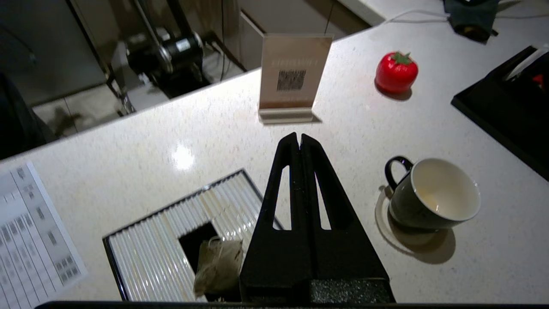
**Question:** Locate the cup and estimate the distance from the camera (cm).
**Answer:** (x=432, y=195), 37.9 centimeters

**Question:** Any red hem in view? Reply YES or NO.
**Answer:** NO.

